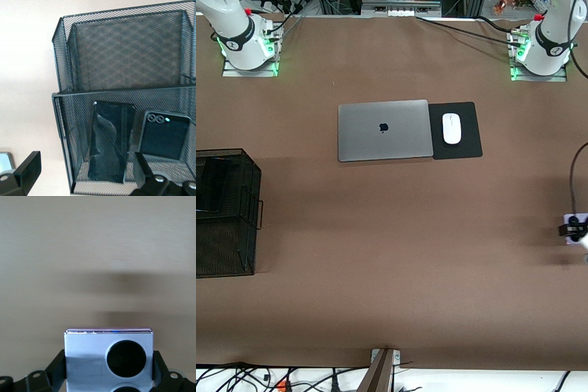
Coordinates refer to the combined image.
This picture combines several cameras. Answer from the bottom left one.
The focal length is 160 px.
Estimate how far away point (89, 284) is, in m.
0.223
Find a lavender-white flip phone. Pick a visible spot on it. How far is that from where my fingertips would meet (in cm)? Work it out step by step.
Where the fingertips would meet: at (110, 355), depth ~ 16.4 cm
Lavender-white flip phone: at (109, 359), depth ~ 12.9 cm
Ahead = object depth - fingertip depth = 12.9 - 16.4 = -3.5 cm
Right of the fingertips ~ 0.1 cm
Down from the fingertips ~ -1.0 cm
Straight-line distance = sqrt(ahead**2 + right**2 + down**2) = sqrt((-3.5)**2 + 0.1**2 + (-1.0)**2) = 3.6 cm
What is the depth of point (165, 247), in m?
0.205
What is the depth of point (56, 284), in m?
0.227
